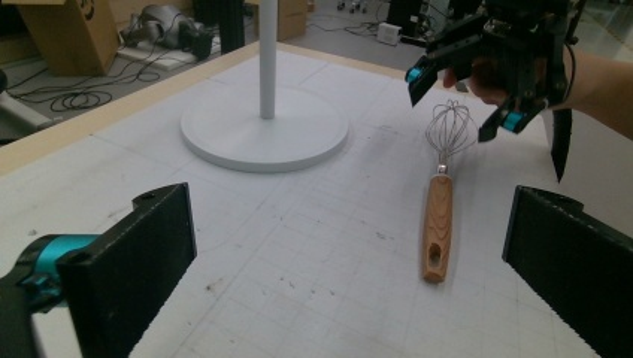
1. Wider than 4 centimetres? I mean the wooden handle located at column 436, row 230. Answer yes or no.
No
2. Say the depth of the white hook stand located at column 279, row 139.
The range from the camera to the white hook stand located at column 279, row 139 is 37.5 centimetres.
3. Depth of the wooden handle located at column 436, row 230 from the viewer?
The wooden handle located at column 436, row 230 sits 27.3 centimetres from the camera.
